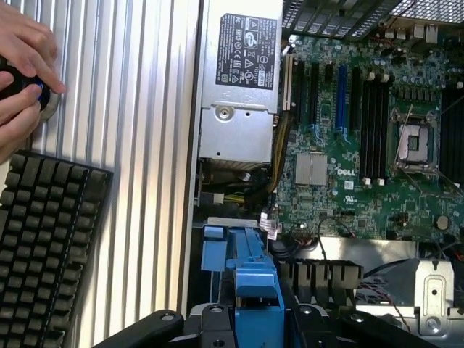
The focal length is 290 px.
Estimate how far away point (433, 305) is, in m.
0.322
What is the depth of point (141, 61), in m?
0.406
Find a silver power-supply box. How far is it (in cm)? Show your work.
Position in the image: (242, 29)
Edges: (203, 80), (277, 82)
Size in pixels = √((277 - 203)² + (82 - 80)²) = 74 px
Real size ≈ 6.4 cm
Depth = focal length · real size / size in pixels = 290 · 6.4 / 74 = 25.1 cm
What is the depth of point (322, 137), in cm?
40.0
